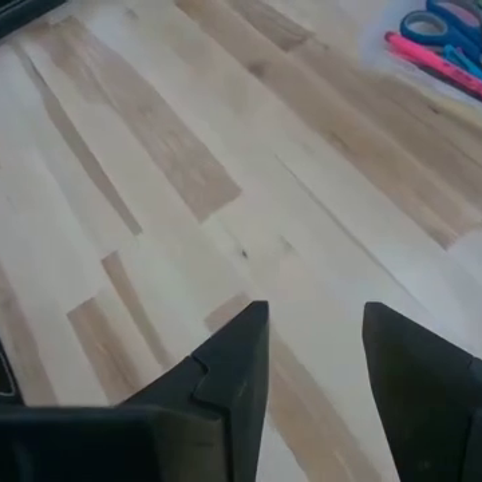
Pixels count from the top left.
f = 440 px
Operator: How far is the pink highlighter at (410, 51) from my fingertips? [cm]
Robot: 37.5 centimeters
